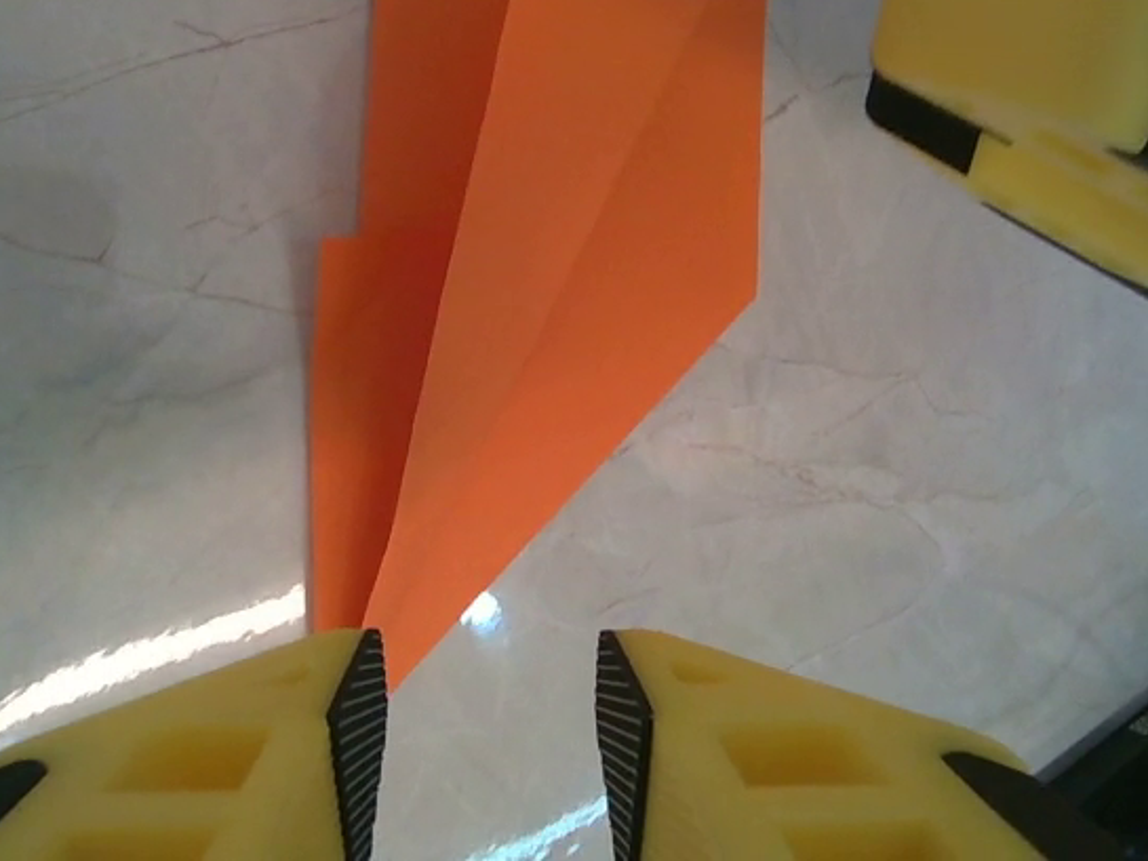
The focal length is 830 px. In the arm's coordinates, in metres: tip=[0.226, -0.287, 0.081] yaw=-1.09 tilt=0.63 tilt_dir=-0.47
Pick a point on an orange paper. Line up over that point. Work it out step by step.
Orange paper: pixel (548, 259)
Spot straight below the gripper: (305, 526)
Gap right in the picture ≈ 0.050 m
Gap up in the picture ≈ 0.047 m
Picture right, in the arm's axes = (cos(yaw), sin(yaw)) = (cos(-1.09), sin(-1.09)) = (0.462, -0.887)
Picture up, in the arm's axes = (-sin(yaw), cos(yaw)) = (0.887, 0.462)
Move = gap right * picture right + gap up * picture up = 0.050 * (0.462, -0.887) + 0.047 * (0.887, 0.462) = (0.065, -0.023) m
Target = tip + move = (0.226, -0.287) + (0.065, -0.023) = (0.291, -0.310) m
Length of the move = sqrt(0.065^2 + (-0.023)^2) = 0.069 m
Lined up already (within 0.02 m)? 0.069 >= 0.02, so no
